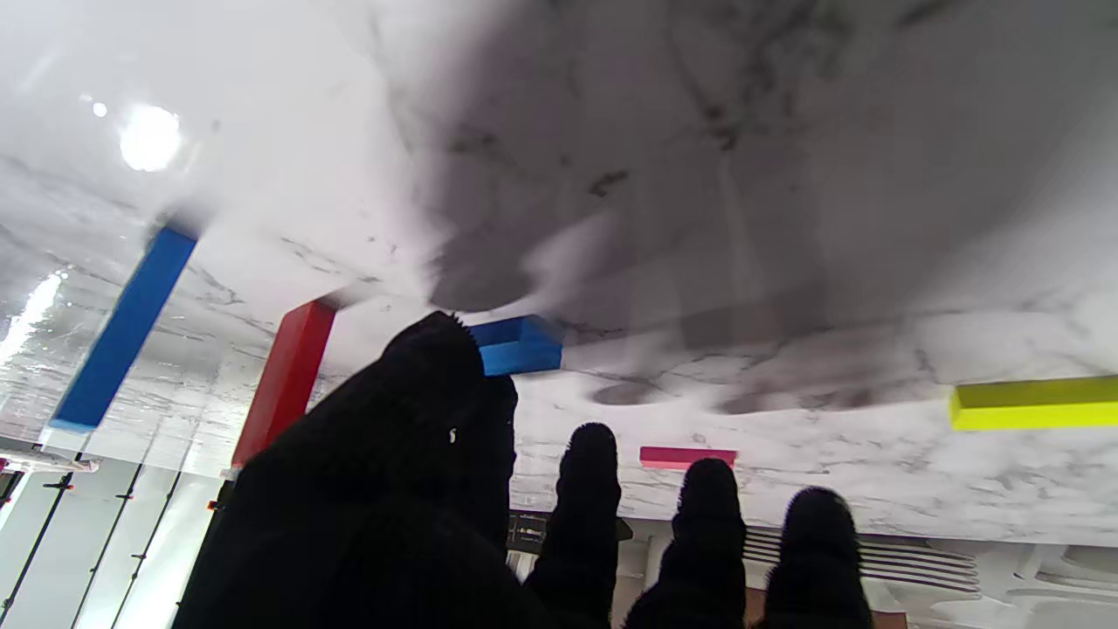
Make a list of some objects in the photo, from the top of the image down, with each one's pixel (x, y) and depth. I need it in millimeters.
red block: [282, 394], 116 mm
yellow block: [1087, 401], 112 mm
red block: [661, 458], 230 mm

